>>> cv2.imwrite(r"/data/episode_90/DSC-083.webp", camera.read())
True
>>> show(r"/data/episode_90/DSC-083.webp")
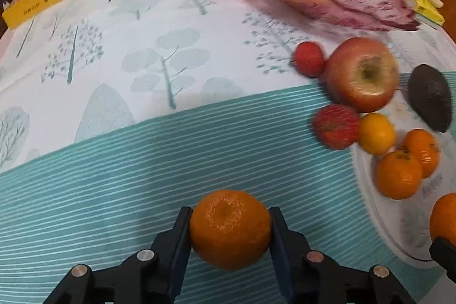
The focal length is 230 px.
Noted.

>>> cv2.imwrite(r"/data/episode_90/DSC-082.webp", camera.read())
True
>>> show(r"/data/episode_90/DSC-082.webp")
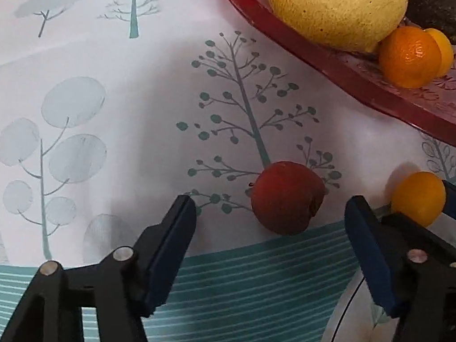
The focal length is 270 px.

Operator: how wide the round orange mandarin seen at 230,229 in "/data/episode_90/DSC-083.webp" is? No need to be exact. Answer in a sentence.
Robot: In reality, the round orange mandarin seen at 230,229 in "/data/episode_90/DSC-083.webp" is 4 cm wide.
